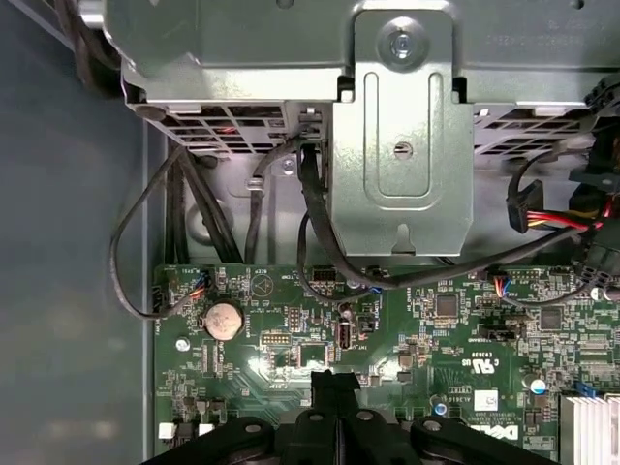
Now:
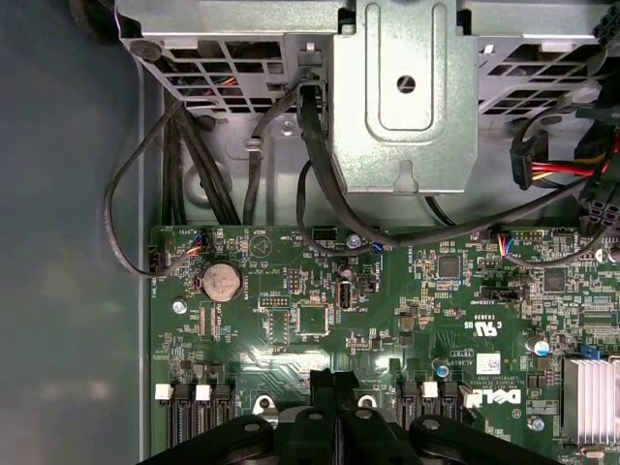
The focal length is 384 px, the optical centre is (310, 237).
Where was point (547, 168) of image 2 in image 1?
[542, 216]
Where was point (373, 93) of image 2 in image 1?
[371, 160]
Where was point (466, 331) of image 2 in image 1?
[464, 369]
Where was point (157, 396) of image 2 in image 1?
[161, 435]
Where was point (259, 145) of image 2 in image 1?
[260, 184]
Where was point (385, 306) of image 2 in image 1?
[384, 344]
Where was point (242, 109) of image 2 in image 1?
[244, 151]
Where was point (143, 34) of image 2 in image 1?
[149, 101]
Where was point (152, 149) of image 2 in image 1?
[155, 189]
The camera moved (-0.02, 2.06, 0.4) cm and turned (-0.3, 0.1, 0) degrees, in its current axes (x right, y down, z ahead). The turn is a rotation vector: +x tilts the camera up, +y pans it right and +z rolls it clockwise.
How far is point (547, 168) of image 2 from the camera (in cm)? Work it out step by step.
Same point in image 1: (542, 216)
Lens distortion: small
Without the rotation = (542, 216) rotated by (0.3, -0.1, 0) degrees = (541, 214)
Shift in y = 214 - 168 = 46 px
Pixels from centre = 214 - 237 = -23 px
Depth = (focal length * move down - pixels from centre * move ahead) / shift = (384 * 2.06 - (-23) * 0.4) / 46 = (791.04 - (-9.2)) / 46 = 800.24 / 46 = 17.4 cm
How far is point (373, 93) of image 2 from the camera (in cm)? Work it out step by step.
Same point in image 1: (371, 160)
Lens distortion: small
Without the rotation = (371, 160) rotated by (0.3, -0.1, 0) degrees = (370, 158)
Shift in y = 158 - 93 = 65 px
Pixels from centre = 158 - 237 = -79 px
Depth = (focal length * move down - pixels from centre * move ahead) / shift = (384 * 2.06 - (-79) * 0.4) / 65 = (791.04 - (-31.6)) / 65 = 822.64 / 65 = 12.7 cm
